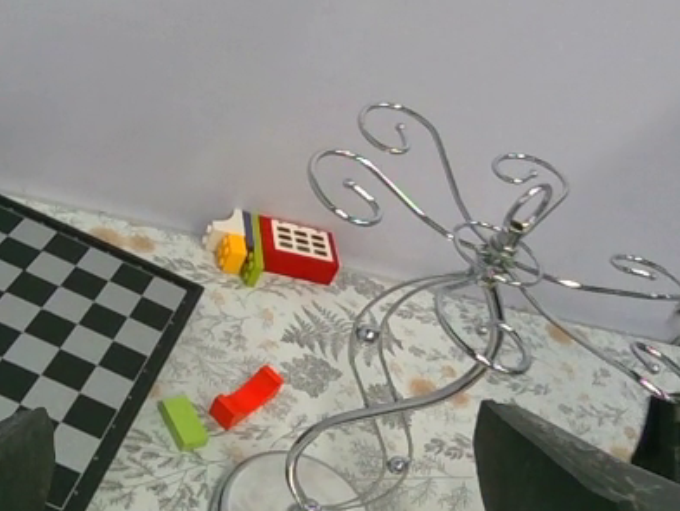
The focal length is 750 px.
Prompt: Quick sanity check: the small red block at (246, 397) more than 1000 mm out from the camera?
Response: no

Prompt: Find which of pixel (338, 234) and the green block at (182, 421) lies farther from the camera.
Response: pixel (338, 234)

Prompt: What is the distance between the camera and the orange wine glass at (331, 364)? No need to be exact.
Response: not in frame

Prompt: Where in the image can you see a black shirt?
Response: black shirt not visible

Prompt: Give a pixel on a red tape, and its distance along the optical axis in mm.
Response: red tape not visible

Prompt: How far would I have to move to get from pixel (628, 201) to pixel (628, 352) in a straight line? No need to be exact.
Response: 231 mm

